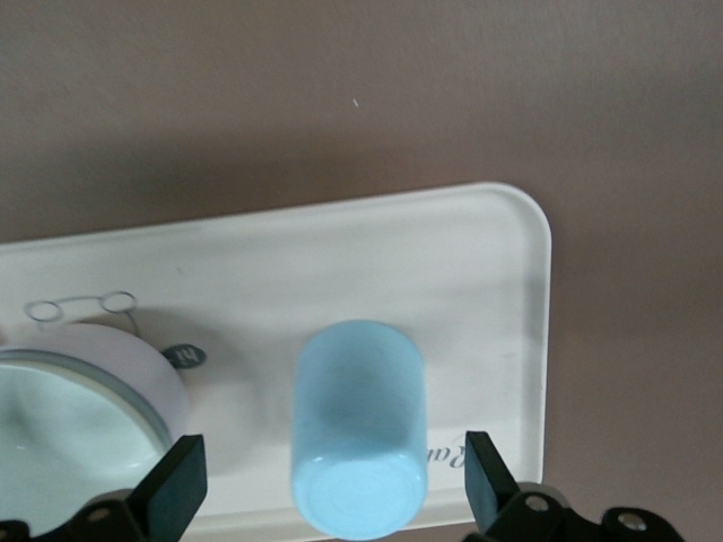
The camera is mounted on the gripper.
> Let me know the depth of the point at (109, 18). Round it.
18 centimeters.
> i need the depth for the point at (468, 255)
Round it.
23 centimeters.
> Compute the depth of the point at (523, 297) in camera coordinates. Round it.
24 centimeters.
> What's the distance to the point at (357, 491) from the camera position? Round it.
17 centimeters.
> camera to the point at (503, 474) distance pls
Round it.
12 centimeters.
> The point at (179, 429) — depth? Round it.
22 centimeters.
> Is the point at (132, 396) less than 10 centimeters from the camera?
No.
